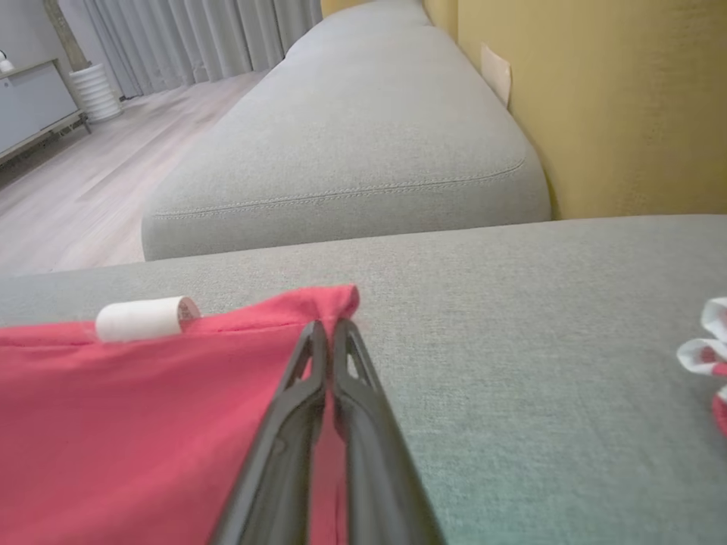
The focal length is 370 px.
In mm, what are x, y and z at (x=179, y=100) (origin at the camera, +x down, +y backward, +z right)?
(-1380, -2931, -1465)

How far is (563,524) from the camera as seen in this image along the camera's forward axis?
0.408ft

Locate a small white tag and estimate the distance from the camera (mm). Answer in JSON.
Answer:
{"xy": [143, 318], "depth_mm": 98}

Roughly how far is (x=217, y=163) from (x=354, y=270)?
0.365 meters

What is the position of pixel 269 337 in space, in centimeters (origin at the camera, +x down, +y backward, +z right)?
(1.8, -9.9, -2.6)

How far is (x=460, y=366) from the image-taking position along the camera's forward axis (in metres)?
0.180

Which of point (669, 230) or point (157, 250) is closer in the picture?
point (669, 230)

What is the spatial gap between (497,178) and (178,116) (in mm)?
2628

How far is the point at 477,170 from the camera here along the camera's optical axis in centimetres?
44.8

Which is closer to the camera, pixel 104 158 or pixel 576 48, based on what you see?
pixel 576 48

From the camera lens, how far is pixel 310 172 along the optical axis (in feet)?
1.559

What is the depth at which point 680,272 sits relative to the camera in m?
0.225

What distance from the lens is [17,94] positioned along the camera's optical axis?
77.96 inches

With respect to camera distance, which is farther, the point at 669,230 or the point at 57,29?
the point at 57,29

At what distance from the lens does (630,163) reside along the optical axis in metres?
0.372

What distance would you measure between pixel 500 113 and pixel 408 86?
178 mm

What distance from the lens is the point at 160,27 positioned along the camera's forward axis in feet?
10.259

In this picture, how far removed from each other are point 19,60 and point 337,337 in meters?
3.611
